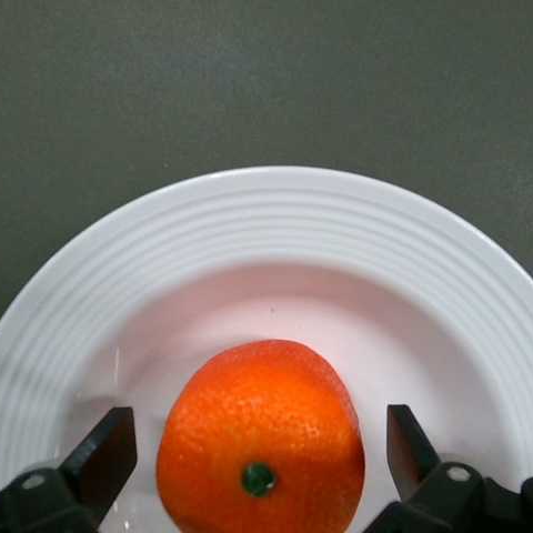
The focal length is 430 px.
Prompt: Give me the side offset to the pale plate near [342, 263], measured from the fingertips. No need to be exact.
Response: 0.03 meters right.

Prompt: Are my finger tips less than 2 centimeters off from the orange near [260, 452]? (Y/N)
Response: N.

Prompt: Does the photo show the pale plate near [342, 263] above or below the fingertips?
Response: Above.

